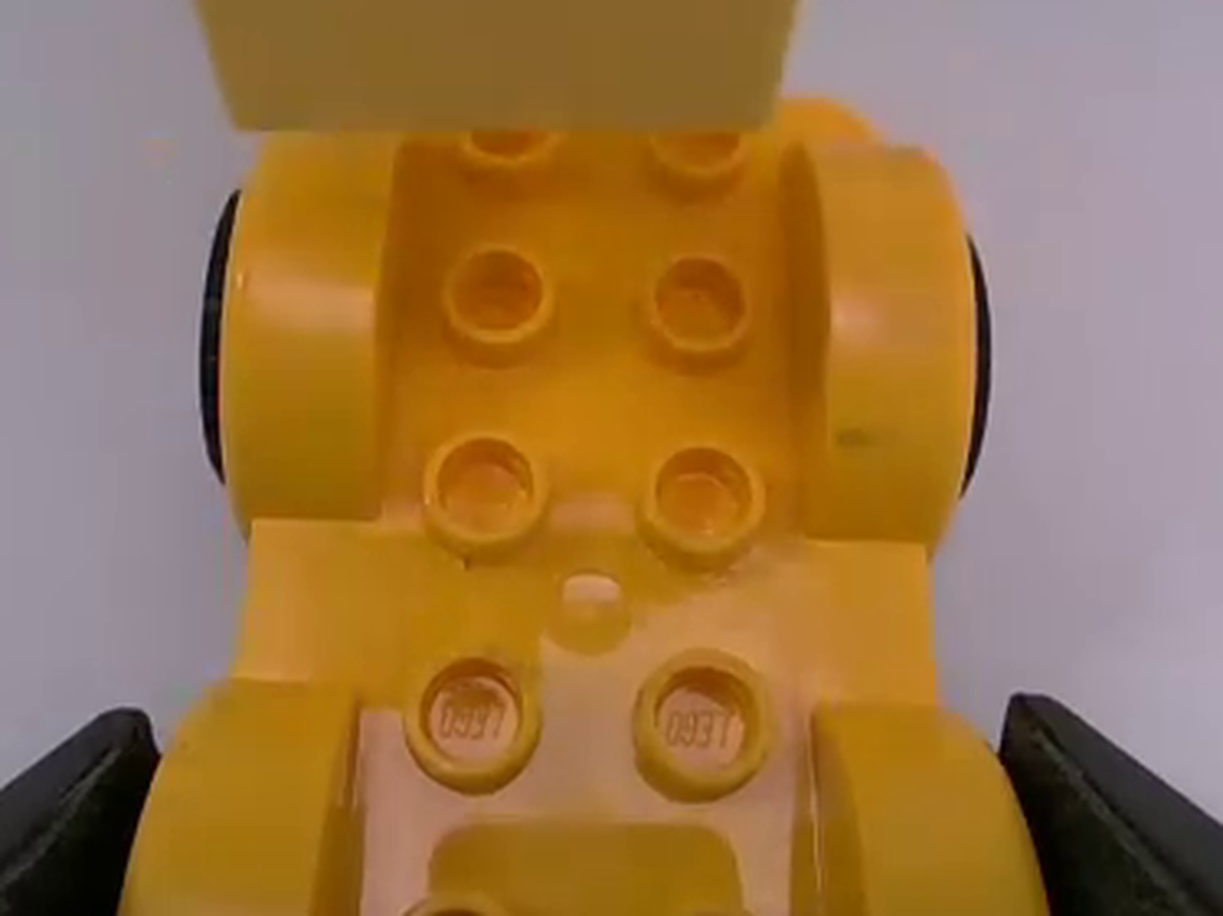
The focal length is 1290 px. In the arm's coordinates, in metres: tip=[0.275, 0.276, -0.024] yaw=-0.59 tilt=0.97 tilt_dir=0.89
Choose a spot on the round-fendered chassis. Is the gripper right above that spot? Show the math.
Round-fendered chassis: pixel (302, 616)
Spot straight below the gripper: (582, 779)
Offset right in the picture ~ -0.021 m
Offset up in the picture ~ 0.010 m
Picture right, in the arm's axes = (cos(yaw), sin(yaw)) = (cos(-0.59), sin(-0.59)) = (0.831, -0.556)
Picture up, in the arm's axes = (-sin(yaw), cos(yaw)) = (0.556, 0.831)
Move = offset right * picture right + offset up * picture up = -0.021 * (0.831, -0.556) + 0.010 * (0.556, 0.831) = (-0.012, 0.020) m
Target = tip + move = (0.275, 0.276) + (-0.012, 0.020) = (0.263, 0.296) m
Length of the move = sqrt((-0.012)**2 + 0.020**2) = 0.023 m
Lined up (within 0.02 m)? 0.023 >= 0.02, so no
